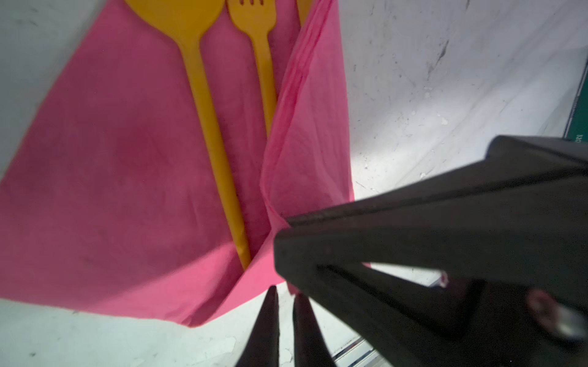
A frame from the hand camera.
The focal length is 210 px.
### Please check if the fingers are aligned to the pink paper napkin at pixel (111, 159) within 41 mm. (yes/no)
No.

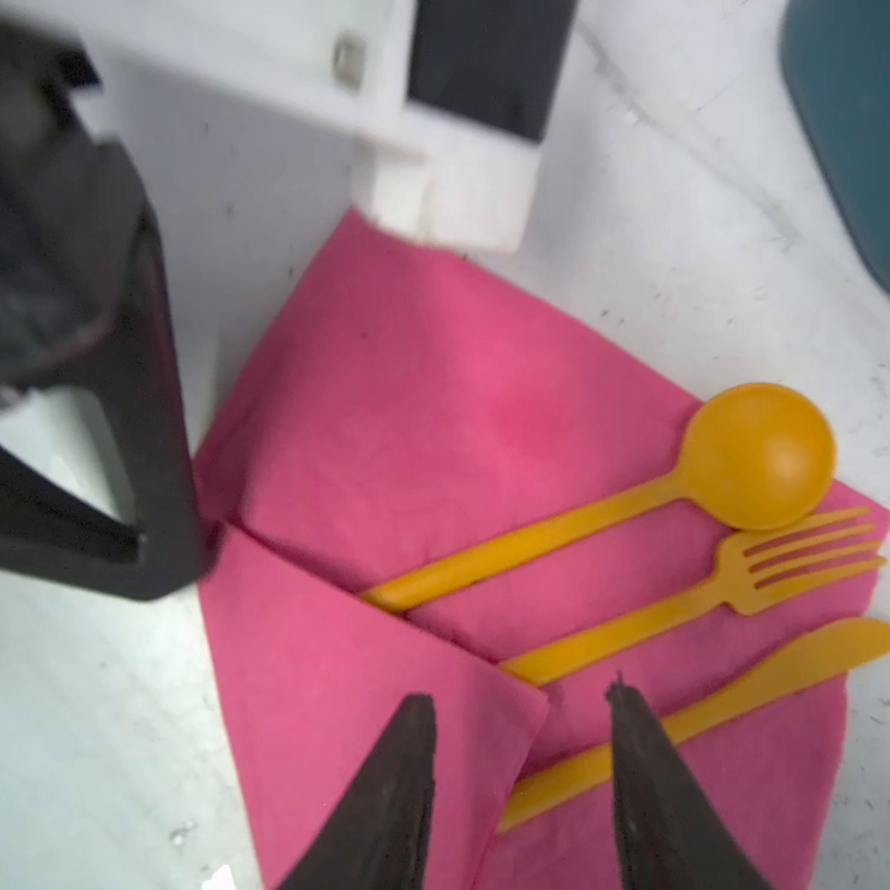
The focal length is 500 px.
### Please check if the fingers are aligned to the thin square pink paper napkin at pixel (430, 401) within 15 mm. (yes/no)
No.

